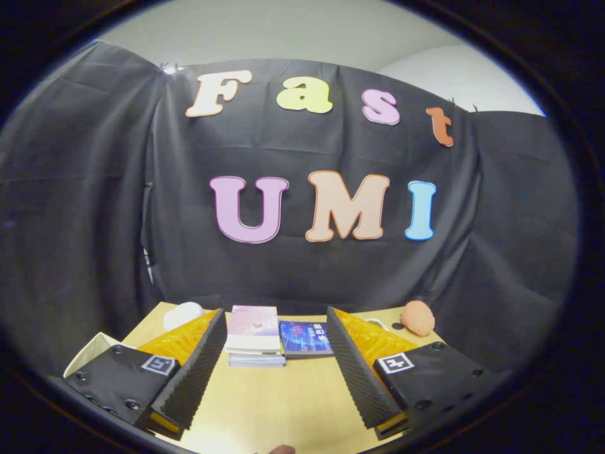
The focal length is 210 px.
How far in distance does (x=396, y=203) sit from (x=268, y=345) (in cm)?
80.4

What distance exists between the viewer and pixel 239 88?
70.6 centimetres

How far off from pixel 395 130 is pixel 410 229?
0.536m

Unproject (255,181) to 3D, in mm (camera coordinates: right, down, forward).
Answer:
(-183, -209, 787)

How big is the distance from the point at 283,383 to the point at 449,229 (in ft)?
3.529

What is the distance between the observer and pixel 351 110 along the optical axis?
30.35 inches

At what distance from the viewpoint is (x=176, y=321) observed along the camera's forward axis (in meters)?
0.499

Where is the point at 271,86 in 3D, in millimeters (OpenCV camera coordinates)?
(-119, -731, 720)

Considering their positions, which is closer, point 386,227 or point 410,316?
point 410,316

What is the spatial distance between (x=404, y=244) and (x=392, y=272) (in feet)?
0.527

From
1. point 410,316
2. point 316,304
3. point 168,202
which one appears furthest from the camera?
point 316,304

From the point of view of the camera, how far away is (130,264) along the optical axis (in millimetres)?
656

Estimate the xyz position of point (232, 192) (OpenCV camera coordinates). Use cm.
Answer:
(-27.9, -16.4, 78.6)

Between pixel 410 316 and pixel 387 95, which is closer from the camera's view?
pixel 410 316

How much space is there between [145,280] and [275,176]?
0.824 m

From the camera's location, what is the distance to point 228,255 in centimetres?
82.5

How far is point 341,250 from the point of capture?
0.866m

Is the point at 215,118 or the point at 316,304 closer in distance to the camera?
the point at 215,118

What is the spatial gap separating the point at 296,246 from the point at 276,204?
210mm

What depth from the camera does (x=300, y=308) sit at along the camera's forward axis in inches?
35.04

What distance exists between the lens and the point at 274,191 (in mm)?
800

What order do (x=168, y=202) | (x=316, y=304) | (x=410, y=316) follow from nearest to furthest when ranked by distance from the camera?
(x=410, y=316) < (x=168, y=202) < (x=316, y=304)

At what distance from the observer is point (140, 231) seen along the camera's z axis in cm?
72.6
